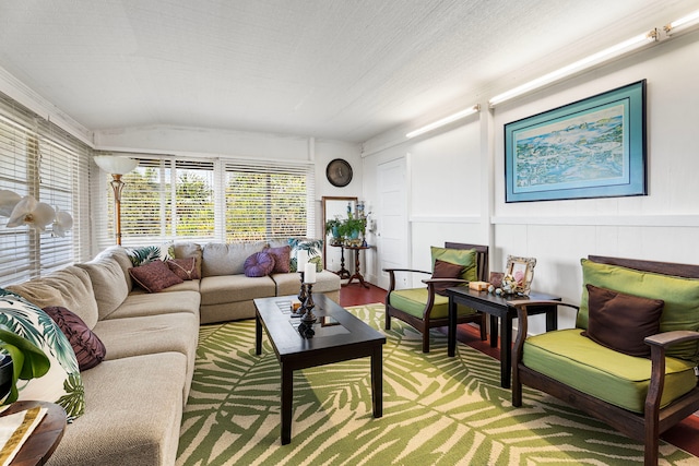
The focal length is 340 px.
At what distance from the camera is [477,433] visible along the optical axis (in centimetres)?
191

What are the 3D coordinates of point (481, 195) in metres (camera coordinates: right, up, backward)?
(1.40, 0.40, -3.63)

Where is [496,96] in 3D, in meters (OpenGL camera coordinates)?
(1.43, 1.33, -3.31)

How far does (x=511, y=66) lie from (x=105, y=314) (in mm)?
3982

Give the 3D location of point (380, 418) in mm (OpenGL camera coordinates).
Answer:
(189, -1125, -2062)

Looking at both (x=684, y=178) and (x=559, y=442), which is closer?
(x=559, y=442)

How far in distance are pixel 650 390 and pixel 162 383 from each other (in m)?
2.26

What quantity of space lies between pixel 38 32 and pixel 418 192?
13.1 ft

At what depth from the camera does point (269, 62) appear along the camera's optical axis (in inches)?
116

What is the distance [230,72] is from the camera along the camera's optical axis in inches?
123

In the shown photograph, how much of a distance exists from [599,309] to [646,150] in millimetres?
1186

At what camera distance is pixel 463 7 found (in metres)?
2.17

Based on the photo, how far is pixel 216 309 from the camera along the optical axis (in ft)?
12.6

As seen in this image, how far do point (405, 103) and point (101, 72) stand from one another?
3.01m

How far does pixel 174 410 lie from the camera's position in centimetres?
150

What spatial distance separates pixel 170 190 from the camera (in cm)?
501

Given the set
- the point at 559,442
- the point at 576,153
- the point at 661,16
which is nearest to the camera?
the point at 559,442

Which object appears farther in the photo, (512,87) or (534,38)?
(512,87)

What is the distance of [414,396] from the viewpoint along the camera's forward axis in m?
2.31

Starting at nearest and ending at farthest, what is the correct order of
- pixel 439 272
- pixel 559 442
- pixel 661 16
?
pixel 559 442 < pixel 661 16 < pixel 439 272

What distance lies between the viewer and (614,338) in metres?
1.95

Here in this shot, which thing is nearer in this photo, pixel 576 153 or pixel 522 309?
pixel 522 309

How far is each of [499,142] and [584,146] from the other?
86 centimetres
